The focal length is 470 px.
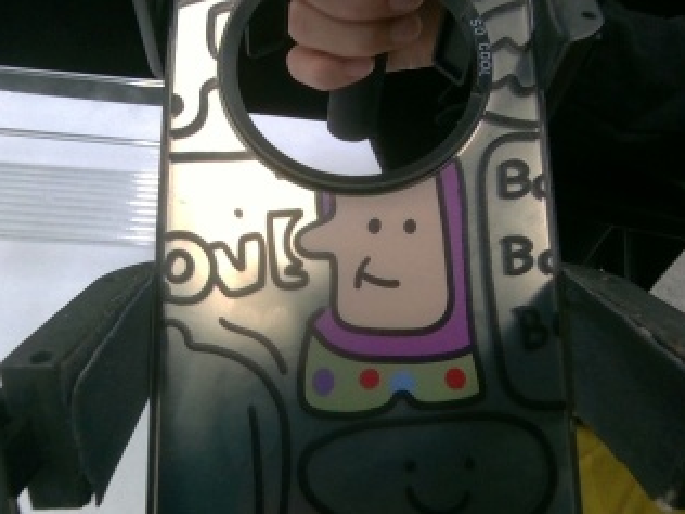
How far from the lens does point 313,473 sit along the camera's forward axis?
0.077 meters

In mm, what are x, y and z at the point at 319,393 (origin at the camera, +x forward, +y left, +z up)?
(79, 4, -23)

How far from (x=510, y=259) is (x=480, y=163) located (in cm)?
1.8

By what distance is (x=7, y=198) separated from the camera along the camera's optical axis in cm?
30.9

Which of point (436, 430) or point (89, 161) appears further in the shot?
point (89, 161)

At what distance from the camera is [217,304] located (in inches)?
3.17

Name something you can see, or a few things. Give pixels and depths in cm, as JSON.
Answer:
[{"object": "case", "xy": [369, 324], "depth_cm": 8.2}]

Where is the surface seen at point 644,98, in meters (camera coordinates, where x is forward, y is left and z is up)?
(0.311, -0.191, 0.100)

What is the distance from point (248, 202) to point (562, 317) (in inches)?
2.30

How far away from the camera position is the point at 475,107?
0.296 feet

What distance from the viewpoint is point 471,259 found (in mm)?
85

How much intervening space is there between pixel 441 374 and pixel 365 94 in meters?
0.156

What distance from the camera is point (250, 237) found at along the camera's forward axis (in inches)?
3.26

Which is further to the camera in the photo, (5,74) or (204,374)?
(5,74)

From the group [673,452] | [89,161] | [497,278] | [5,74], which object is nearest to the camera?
[673,452]

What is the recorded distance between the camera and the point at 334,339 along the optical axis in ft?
0.265

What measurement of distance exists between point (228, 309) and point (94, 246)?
247 millimetres

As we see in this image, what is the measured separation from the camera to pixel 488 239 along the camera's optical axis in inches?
3.36
